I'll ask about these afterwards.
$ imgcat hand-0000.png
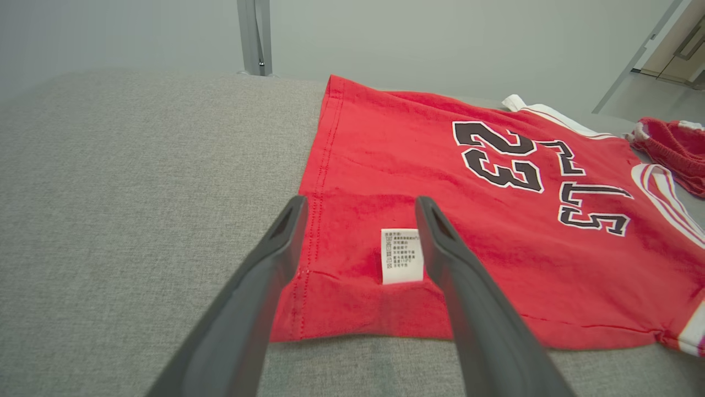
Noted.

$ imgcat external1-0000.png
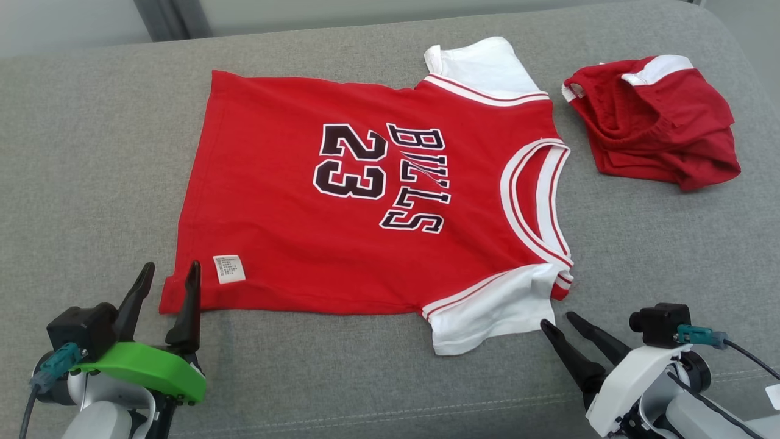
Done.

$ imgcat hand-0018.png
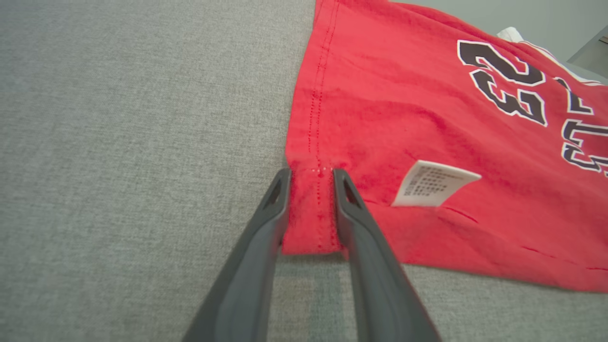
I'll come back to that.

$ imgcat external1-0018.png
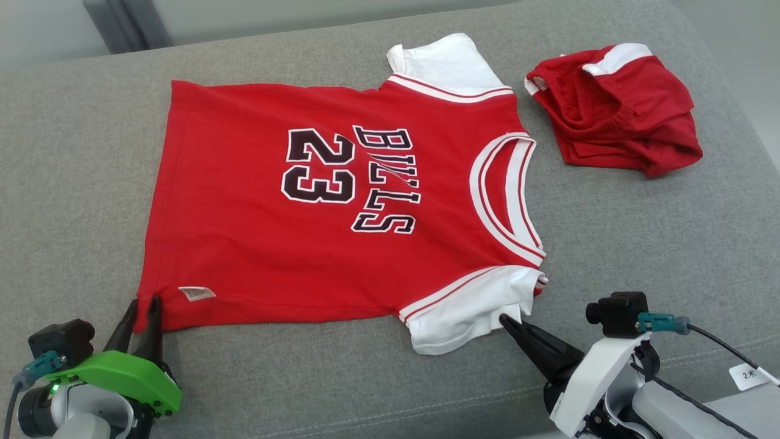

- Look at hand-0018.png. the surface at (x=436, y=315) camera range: 103 mm.
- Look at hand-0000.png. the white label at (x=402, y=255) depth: 148 mm.
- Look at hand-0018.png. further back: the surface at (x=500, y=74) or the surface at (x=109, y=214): The surface at (x=500, y=74).
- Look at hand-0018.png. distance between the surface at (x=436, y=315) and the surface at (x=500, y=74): 218 mm.
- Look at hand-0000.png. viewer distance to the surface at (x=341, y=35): 588 mm.
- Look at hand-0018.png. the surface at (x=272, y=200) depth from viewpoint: 87 mm.
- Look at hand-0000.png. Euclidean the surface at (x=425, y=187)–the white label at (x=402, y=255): 81 mm.
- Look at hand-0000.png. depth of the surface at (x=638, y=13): 583 mm.
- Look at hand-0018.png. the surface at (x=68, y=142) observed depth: 107 mm.
